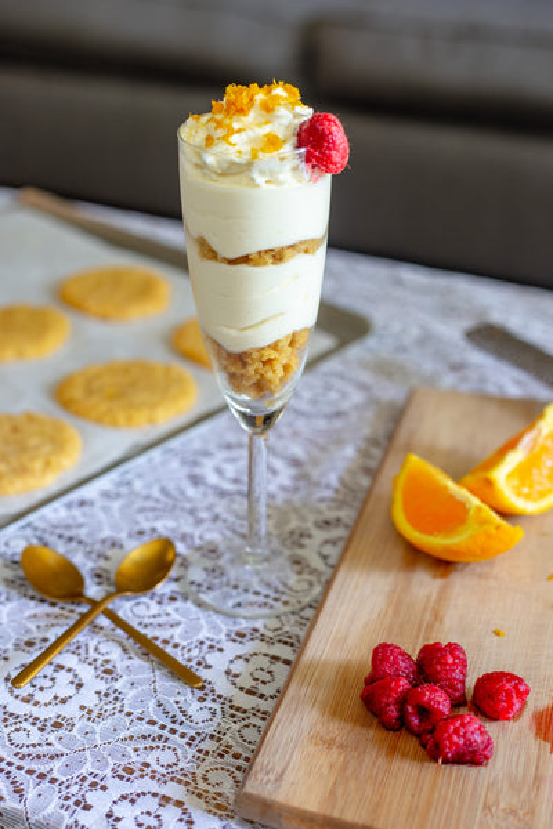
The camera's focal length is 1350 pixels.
Question: How much is the width of the pile of raspberry located at (437, 697)? Report lengths in cm. Just the number.
Answer: 5.1

Question: length the parfait dessert located at (257, 303) please
Report lengths in cm. Just the number.
Answer: 19.3

Question: How long is the baked cookie located at (127, 393), as best you can tell? Report lengths in cm. Just the number.
Answer: 7.0

Question: How much distance separates the camera from the pile of raspberry located at (437, 697)? Report lengths in cm. Just the number.
Answer: 45.6

